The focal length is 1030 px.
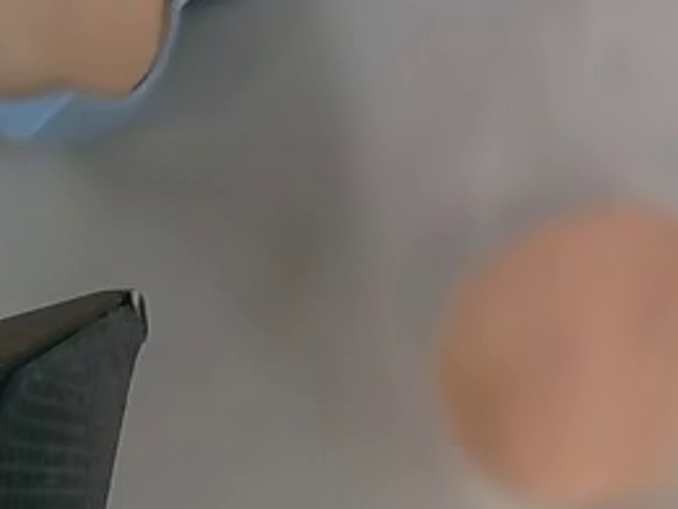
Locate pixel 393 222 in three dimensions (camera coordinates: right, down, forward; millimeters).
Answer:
(11, -6, 196)

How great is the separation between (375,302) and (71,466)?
0.339 feet

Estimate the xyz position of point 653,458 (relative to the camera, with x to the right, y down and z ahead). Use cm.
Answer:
(4.8, 3.1, 15.4)

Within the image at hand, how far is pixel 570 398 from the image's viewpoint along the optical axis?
0.160 metres

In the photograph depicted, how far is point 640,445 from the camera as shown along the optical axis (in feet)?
0.506

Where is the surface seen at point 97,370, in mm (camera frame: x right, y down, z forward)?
(-21, 10, 93)

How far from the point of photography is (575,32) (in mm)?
224

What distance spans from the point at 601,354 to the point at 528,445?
0.019 m

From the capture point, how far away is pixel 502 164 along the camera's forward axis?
203 mm

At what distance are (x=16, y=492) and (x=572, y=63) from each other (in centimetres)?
17.1

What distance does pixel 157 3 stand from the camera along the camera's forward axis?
19.2 centimetres

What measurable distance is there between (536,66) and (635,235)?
72mm

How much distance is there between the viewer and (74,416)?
86 mm

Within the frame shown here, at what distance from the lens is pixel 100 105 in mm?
192

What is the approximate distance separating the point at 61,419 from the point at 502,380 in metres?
0.097

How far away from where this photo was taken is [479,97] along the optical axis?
8.44 inches

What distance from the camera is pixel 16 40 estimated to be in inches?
7.28
